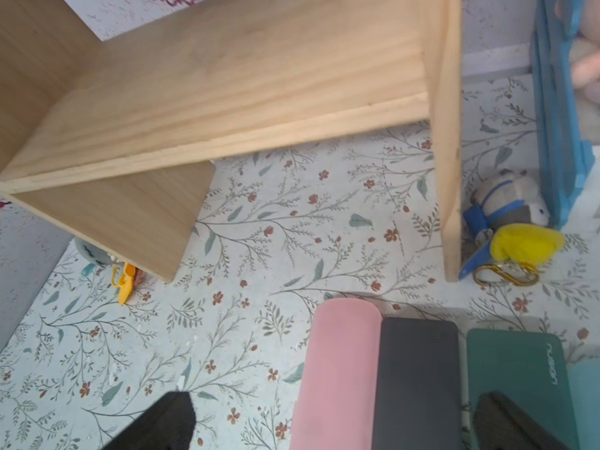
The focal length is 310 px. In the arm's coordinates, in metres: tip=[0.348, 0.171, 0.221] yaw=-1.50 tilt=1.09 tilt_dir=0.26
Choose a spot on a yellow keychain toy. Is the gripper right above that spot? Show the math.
Yellow keychain toy: at (522, 245)
Going straight down, the gripper lands at: (413, 439)
Gap right in the image ≈ 0.113 m
Gap up in the image ≈ 0.132 m
Image right, in the arm's axes = (cos(yaw), sin(yaw)) = (cos(-1.50), sin(-1.50)) = (0.071, -0.997)
Image up, in the arm's axes = (-sin(yaw), cos(yaw)) = (0.997, 0.071)
Move = gap right · image right + gap up · image up = 0.113 · (0.071, -0.997) + 0.132 · (0.997, 0.071) = (0.140, -0.103) m
Target = tip + move = (0.348, 0.171) + (0.140, -0.103) = (0.488, 0.068) m
Distance to move = √(0.140² + (-0.103)²) = 0.174 m
Lined up (within 0.02 m)? 0.174 ≥ 0.02, so no
